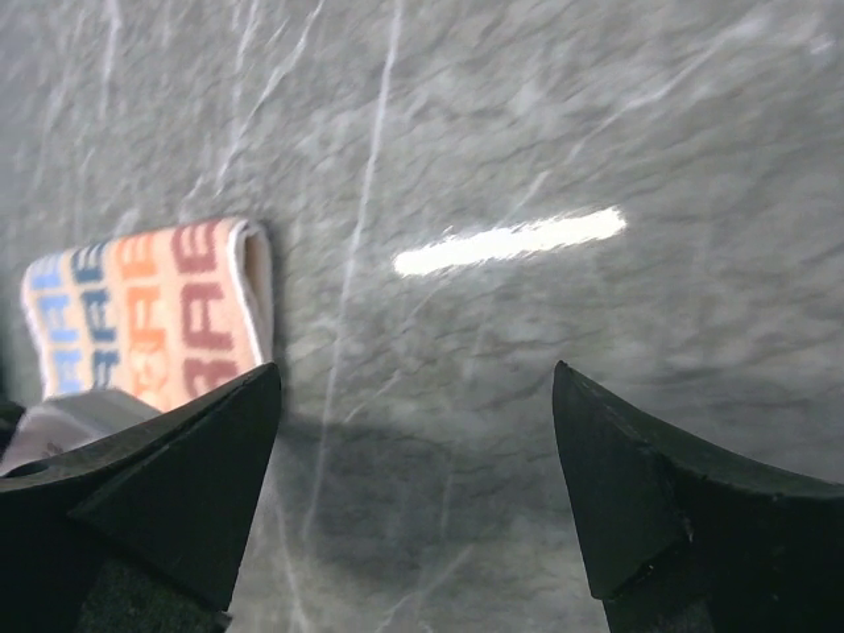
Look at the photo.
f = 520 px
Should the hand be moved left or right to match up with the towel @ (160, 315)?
Easy: left.
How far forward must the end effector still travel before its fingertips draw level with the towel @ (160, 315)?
4.3 inches from the fingertips.
